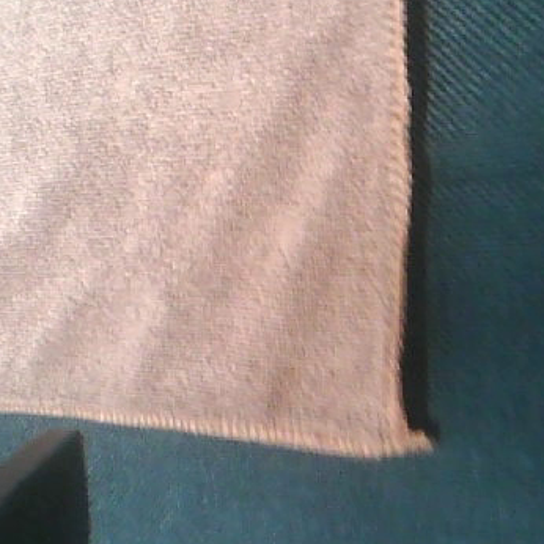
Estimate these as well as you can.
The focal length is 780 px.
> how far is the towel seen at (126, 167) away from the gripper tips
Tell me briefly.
The Euclidean distance from the gripper fingertips to the towel seen at (126, 167) is 5 in.
